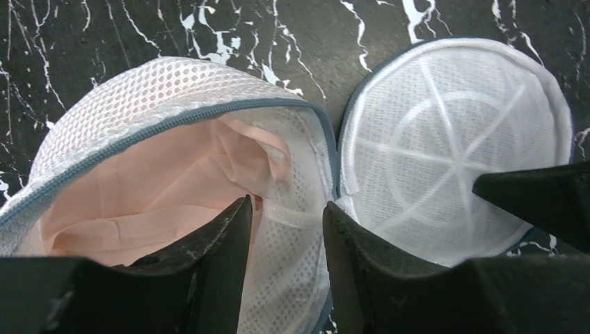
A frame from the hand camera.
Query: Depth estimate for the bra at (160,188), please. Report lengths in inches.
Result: ~6.8 inches
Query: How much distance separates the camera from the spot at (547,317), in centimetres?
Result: ~3.0 centimetres
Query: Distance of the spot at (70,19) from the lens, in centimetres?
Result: ~19.8 centimetres
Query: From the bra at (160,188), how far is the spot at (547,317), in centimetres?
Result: ~17.5 centimetres
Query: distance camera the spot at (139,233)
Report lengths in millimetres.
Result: ~172 millimetres
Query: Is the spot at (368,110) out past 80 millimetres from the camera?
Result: yep
